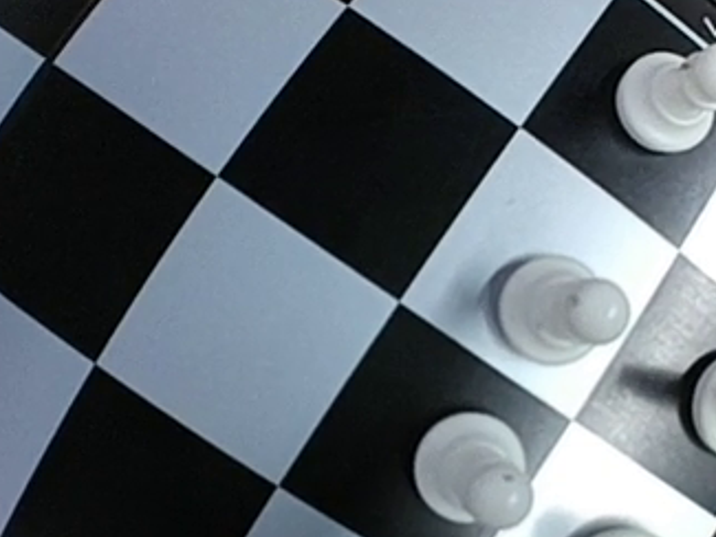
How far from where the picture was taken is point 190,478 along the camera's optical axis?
0.341ft

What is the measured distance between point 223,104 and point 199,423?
0.04 meters

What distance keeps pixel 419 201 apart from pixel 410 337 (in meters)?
0.02

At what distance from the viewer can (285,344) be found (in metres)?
0.11

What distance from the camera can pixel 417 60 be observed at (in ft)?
0.36

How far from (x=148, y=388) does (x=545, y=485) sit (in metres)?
0.06

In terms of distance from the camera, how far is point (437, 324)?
107mm

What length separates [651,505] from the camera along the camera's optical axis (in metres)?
0.11

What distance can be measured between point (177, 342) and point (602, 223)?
0.212 ft

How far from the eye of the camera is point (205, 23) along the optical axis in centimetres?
10.7

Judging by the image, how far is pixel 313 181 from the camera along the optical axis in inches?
4.22

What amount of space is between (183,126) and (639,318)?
73 millimetres

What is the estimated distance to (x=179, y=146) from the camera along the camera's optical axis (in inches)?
4.18

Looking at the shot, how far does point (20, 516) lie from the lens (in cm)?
10.2

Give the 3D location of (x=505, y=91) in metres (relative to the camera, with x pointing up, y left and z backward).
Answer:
(0.027, -0.021, -0.110)

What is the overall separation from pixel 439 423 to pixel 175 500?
4.0cm

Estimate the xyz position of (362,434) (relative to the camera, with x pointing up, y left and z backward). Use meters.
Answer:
(-0.024, 0.000, -0.106)

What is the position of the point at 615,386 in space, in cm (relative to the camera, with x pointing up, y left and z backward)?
(-1.8, -3.9, -10.8)
